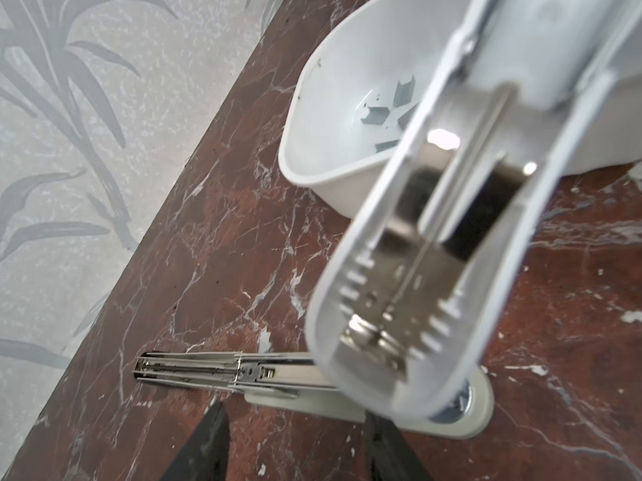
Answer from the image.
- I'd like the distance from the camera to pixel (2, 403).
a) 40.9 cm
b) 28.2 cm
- a)
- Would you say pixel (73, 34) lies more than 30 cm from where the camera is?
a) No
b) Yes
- b)
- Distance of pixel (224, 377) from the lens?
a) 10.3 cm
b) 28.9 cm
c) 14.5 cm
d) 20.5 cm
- d)
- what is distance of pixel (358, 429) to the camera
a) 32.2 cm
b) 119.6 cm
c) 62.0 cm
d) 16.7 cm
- d)
